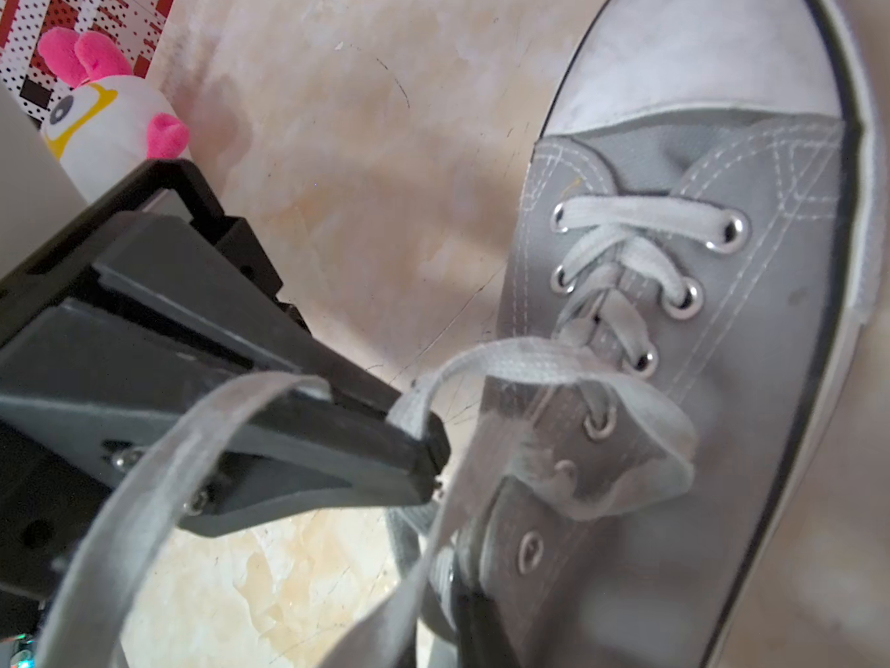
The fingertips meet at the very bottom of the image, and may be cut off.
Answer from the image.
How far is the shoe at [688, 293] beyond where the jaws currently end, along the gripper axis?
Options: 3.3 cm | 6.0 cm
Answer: 3.3 cm
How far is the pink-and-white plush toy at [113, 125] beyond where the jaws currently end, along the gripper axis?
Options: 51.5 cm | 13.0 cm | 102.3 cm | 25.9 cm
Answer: 25.9 cm
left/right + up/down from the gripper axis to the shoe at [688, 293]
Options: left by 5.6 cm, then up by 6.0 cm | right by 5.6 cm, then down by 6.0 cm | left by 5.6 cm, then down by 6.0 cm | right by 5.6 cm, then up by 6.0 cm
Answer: right by 5.6 cm, then up by 6.0 cm
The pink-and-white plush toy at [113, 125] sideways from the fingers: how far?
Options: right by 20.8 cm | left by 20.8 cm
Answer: left by 20.8 cm
